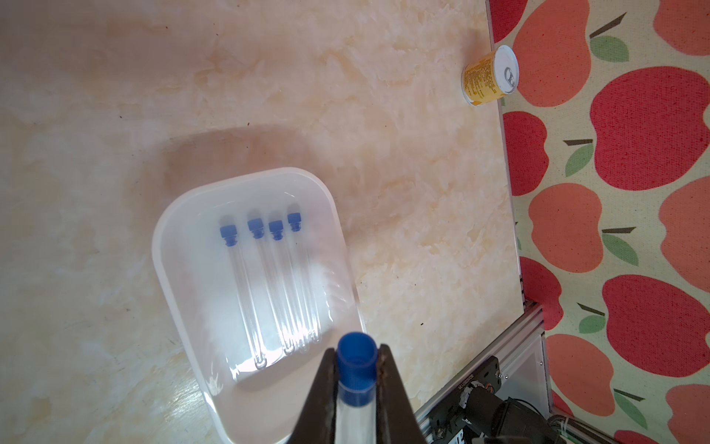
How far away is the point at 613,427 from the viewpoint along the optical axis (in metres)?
0.568

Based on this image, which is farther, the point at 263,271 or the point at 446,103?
the point at 446,103

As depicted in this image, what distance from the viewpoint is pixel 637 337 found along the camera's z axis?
49.2 centimetres

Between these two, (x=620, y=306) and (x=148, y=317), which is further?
(x=620, y=306)

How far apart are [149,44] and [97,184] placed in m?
0.134

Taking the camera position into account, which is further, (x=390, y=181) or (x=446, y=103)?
(x=446, y=103)

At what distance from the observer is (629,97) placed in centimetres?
42.5

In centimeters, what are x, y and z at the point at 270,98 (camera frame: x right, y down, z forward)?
(-9.6, -13.3, 29.7)

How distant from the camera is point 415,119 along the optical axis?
1.351ft

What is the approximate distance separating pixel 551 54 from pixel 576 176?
0.235 meters

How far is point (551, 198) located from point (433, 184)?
333 mm

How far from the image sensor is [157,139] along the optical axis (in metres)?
0.245

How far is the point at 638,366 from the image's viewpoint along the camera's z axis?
0.503 m

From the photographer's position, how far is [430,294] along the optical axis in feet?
1.434

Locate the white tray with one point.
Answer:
(166,238)

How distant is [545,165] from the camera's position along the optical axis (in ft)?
1.811

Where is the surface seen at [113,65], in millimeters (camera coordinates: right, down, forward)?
(-218, -131, 228)
